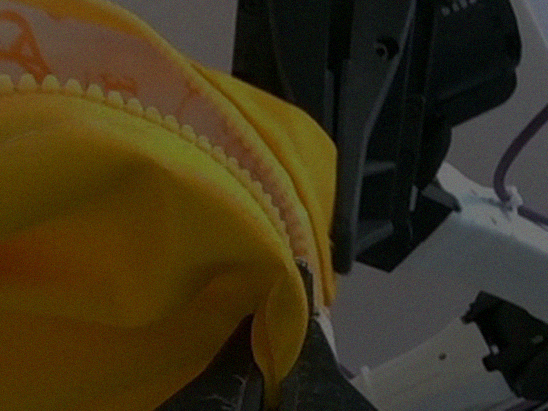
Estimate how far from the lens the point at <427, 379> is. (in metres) Approx. 0.557 meters
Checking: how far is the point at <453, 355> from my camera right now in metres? Approx. 0.554 meters
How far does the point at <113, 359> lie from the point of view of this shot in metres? Approx. 0.134 meters
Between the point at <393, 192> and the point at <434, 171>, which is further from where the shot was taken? The point at <434, 171>
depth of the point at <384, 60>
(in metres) Approx. 0.224 meters
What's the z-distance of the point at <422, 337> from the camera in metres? Approx. 0.903 meters
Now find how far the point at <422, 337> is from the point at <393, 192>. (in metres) Approx. 0.690 meters
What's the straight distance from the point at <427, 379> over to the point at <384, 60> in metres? Approx. 0.391 meters
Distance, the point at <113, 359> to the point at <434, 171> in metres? Approx. 0.287 meters
